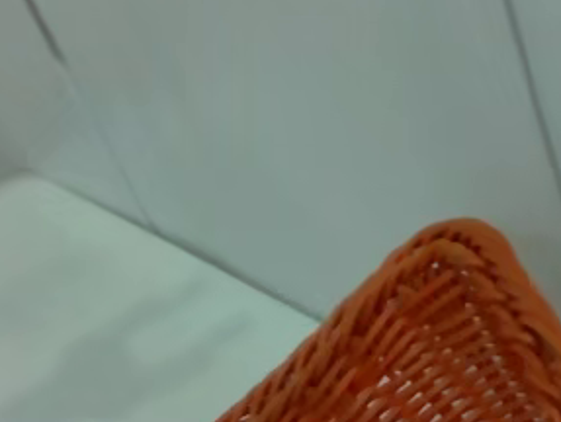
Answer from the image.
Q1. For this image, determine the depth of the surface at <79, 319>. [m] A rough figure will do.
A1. 0.69 metres

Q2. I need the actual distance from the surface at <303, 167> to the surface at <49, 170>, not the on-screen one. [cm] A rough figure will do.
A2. 38 centimetres

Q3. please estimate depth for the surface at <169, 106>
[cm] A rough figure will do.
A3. 59 centimetres

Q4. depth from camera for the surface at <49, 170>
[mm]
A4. 839 millimetres

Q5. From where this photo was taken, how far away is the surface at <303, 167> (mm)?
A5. 502 millimetres

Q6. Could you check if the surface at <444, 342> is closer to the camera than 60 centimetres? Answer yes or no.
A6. Yes

